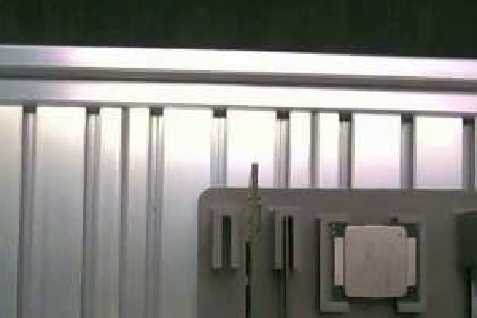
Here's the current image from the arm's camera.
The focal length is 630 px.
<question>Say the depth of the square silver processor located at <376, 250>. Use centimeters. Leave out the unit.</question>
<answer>37.4</answer>
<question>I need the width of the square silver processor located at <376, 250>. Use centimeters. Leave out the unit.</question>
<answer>4.4</answer>
